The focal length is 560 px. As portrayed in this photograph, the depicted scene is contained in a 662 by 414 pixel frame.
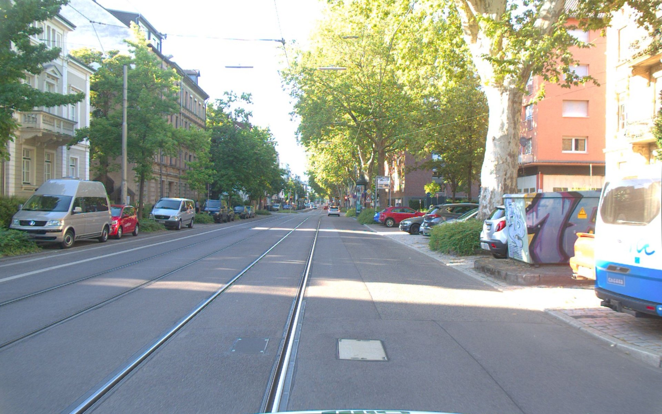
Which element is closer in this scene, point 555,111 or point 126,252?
point 126,252

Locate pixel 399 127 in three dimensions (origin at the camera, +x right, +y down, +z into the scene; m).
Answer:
(5.22, -5.98, 46.19)

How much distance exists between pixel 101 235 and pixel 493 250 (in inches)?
624

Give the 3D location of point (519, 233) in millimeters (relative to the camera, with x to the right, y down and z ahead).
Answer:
(4218, 654, 12798)

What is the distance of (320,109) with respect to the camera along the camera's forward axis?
49.2 meters

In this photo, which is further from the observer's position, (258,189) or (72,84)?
(258,189)

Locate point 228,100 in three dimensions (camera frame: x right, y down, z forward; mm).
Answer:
(-12175, -11069, 62984)

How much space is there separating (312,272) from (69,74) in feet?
92.9

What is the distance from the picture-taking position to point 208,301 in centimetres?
886

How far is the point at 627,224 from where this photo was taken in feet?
23.6

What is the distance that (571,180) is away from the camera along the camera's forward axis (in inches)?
1806

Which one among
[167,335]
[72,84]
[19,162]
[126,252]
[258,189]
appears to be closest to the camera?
[167,335]

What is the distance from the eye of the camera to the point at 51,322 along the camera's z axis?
23.6ft

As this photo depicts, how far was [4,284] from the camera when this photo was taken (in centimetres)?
1061

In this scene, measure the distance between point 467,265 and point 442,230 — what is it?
14.0 feet

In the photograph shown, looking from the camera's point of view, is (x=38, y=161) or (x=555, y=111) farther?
(x=555, y=111)

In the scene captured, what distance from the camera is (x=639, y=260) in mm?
6943

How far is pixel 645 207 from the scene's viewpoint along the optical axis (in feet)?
22.6

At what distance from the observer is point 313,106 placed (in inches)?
1955

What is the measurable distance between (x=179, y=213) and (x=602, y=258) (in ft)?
98.9

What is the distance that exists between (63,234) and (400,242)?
1403 centimetres

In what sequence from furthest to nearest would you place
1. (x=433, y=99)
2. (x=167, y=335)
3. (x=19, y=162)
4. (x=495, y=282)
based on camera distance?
(x=433, y=99), (x=19, y=162), (x=495, y=282), (x=167, y=335)

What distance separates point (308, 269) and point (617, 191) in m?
7.77
